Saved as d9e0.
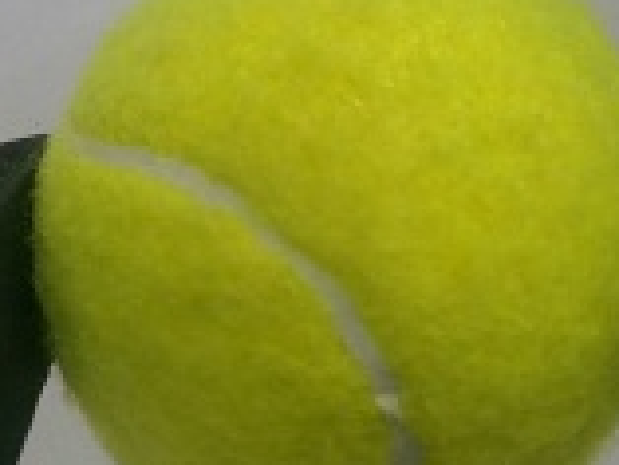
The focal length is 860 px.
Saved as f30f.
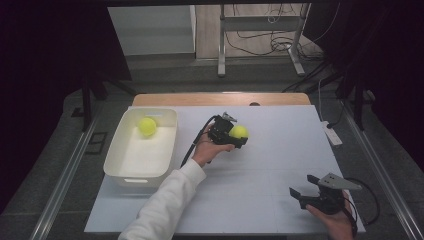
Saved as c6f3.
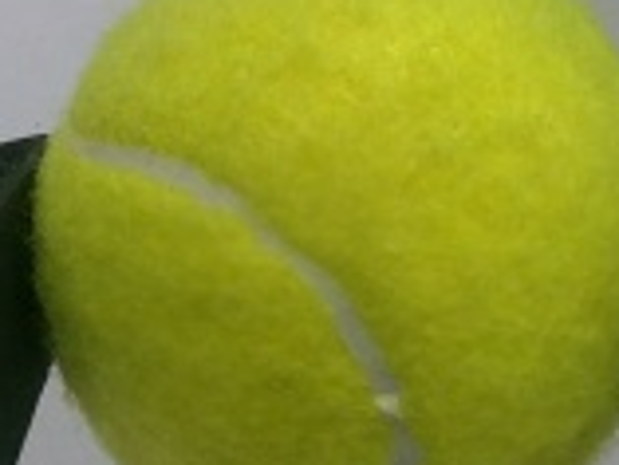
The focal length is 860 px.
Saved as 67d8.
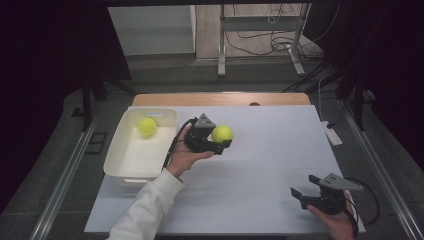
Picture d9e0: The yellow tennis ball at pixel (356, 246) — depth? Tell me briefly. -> Roughly 3.0 inches.
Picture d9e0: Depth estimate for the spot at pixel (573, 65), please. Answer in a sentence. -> It's roughly 3.3 inches from the lens.
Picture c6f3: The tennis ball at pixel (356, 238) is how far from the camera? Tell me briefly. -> About 3.0 inches from the camera.
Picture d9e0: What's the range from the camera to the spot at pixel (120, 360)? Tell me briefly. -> 3.4 inches from the camera.
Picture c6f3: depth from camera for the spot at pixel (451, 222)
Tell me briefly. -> About 3.0 inches.
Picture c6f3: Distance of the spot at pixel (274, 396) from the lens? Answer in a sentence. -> That's 3.2 inches.
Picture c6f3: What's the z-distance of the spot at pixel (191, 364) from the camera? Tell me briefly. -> Close to 3.2 inches.
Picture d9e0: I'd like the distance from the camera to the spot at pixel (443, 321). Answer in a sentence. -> It's about 3.0 inches away.
